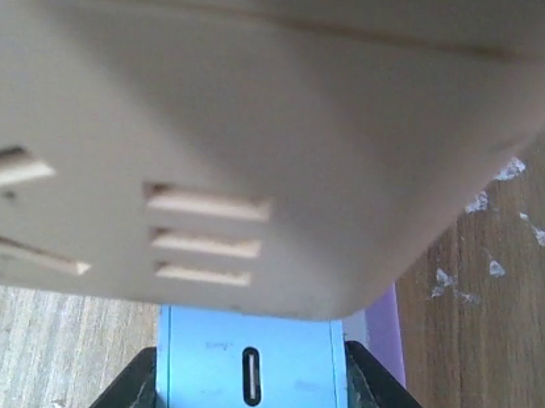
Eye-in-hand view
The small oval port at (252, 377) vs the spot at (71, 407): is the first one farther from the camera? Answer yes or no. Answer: no
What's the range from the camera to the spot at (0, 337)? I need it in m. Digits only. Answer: 0.145
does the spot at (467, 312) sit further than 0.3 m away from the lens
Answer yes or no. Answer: no
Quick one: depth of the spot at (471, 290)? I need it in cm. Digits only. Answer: 15.2
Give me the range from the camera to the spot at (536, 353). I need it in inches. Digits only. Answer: 5.7
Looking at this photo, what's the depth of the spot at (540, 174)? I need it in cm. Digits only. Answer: 16.5
